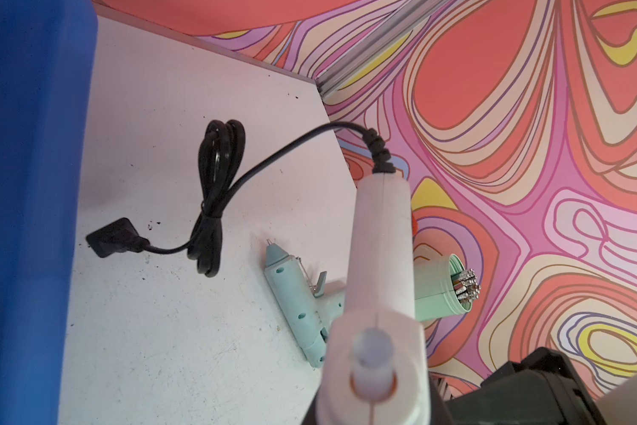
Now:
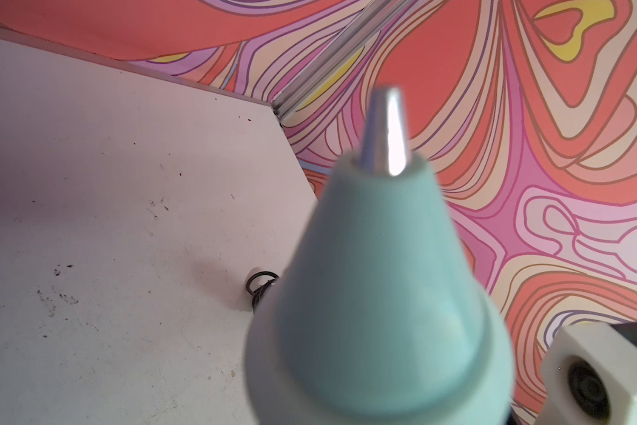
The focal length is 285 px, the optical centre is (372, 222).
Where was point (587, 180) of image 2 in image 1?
[624, 188]
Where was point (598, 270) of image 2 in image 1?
[622, 277]
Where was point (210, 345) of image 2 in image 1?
[261, 302]
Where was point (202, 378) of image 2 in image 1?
[255, 329]
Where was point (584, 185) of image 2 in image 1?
[620, 193]
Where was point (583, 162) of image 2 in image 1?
[622, 170]
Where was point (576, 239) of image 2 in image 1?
[604, 245]
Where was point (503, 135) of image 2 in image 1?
[543, 135]
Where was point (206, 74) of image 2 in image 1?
[262, 50]
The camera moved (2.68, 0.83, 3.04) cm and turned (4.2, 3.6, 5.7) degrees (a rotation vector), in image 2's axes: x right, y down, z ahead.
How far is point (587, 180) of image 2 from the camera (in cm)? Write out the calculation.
In image 1: (624, 188)
Lens distortion: small
Corrected for the turn = (624, 188) rotated by (-4.2, -3.6, -5.7) degrees = (589, 188)
Disparity in y = 188 - 180 = 8 px, too small to triangulate
Depth ≈ 47.7 cm
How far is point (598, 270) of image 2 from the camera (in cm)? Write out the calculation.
In image 1: (622, 277)
Lens distortion: small
Corrected for the turn = (622, 277) rotated by (-4.2, -3.6, -5.7) degrees = (600, 272)
Disparity in x = 600 - 598 = 2 px, too small to triangulate
Depth ≈ 49.0 cm
